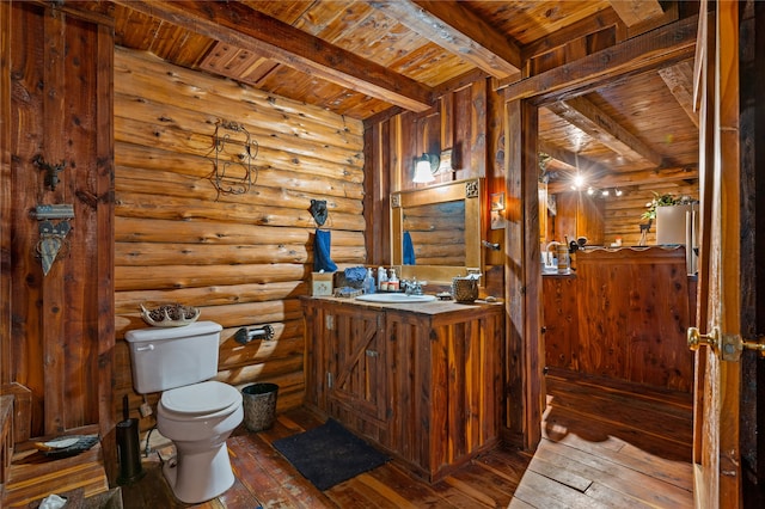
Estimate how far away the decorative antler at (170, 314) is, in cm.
247.5
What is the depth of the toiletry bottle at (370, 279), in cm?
326.6
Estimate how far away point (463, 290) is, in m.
2.590
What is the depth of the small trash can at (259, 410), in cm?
281.4
